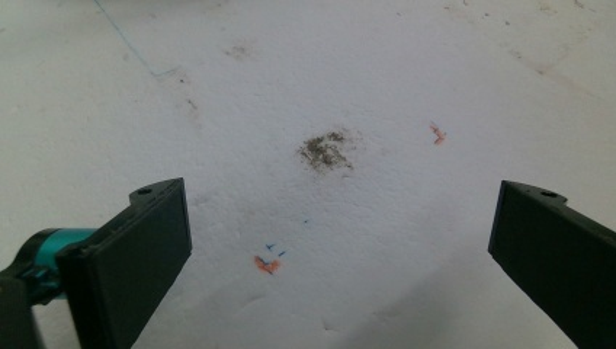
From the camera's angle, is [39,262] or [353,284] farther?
[353,284]

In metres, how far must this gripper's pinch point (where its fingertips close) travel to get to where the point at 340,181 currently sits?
0.021

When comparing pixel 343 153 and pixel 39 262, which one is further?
pixel 343 153

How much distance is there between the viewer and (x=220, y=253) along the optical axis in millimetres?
113

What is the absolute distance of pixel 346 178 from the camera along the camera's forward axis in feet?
0.442

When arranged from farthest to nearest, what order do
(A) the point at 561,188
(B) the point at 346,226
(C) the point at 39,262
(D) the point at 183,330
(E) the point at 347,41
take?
(E) the point at 347,41, (A) the point at 561,188, (B) the point at 346,226, (D) the point at 183,330, (C) the point at 39,262

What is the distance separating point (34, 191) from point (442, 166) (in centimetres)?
16.6

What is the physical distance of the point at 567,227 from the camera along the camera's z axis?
70mm

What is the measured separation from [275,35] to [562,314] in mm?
169

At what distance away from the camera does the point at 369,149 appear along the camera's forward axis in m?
0.144

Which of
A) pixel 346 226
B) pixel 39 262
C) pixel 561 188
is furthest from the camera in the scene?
pixel 561 188

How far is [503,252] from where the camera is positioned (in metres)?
0.090

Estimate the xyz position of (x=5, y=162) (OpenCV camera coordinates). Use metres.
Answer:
(-0.117, -0.005, 0.121)

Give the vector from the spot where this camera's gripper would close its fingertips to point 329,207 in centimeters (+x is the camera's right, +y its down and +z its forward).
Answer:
(-0.1, 0.6, 1.4)

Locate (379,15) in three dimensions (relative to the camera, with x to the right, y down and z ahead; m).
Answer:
(0.045, -0.099, 0.196)

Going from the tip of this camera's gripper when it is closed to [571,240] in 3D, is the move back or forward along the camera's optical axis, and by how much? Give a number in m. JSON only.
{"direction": "back", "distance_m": 0.044}

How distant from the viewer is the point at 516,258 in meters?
0.085

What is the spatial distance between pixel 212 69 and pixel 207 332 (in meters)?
0.119

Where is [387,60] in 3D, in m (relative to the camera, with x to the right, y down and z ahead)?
(0.044, -0.064, 0.175)

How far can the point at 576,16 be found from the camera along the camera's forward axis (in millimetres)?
221

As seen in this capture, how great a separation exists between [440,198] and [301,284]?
0.070m

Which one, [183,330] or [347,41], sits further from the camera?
[347,41]

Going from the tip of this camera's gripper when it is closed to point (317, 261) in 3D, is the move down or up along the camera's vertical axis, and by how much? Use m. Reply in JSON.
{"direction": "down", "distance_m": 0.024}

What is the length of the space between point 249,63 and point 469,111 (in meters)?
0.117

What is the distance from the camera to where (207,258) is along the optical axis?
0.112 m

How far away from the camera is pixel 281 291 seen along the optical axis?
0.358 feet

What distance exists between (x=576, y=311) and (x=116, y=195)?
0.143 meters
